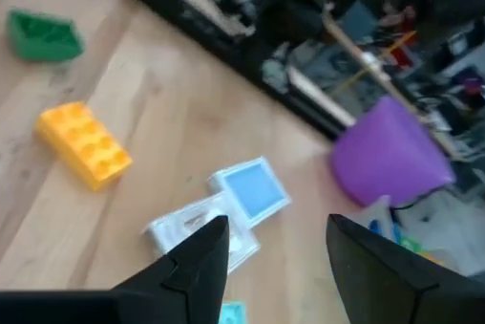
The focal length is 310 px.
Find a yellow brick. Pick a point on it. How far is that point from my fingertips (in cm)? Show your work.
Where the fingertips would meet: at (277, 225), depth ≈ 10.9 cm
Yellow brick: at (74, 133), depth ≈ 22.0 cm
Forward = object depth − fingertip depth = 22.0 − 10.9 = 11.1 cm
Right of the fingertips ≈ -13.4 cm
Down from the fingertips ≈ -4.7 cm
Distance = √(forward² + right² + down²) = √(11.1² + (-13.4)² + (-4.7)²) = 18.0 cm
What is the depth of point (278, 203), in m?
0.34
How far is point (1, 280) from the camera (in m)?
0.17
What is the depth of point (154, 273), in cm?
6.4
